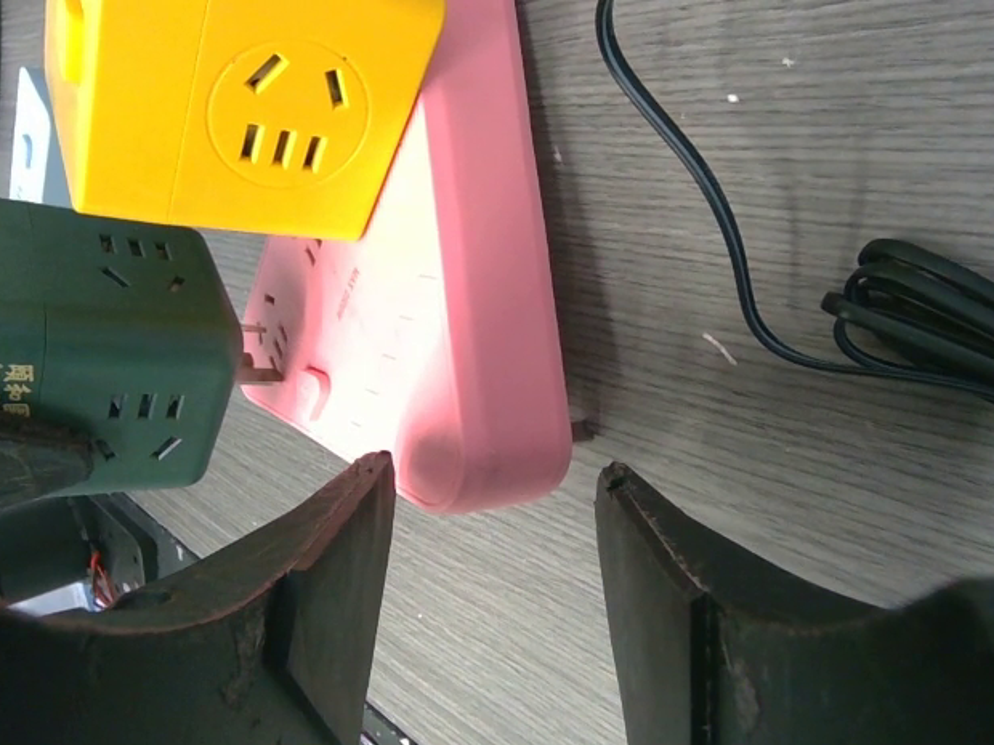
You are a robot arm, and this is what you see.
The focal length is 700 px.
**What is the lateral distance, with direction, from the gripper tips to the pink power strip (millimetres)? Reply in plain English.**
The side-to-side move that centers the gripper on the pink power strip is 19 millimetres to the left.

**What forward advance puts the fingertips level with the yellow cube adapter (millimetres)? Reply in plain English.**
The yellow cube adapter lies ahead of the gripper tips, along the gripper axis, by 36 millimetres.

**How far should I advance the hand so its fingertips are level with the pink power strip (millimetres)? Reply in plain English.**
The along-axis distance from the fingertips to the pink power strip works out to 27 millimetres.

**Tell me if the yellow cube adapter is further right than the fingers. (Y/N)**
N

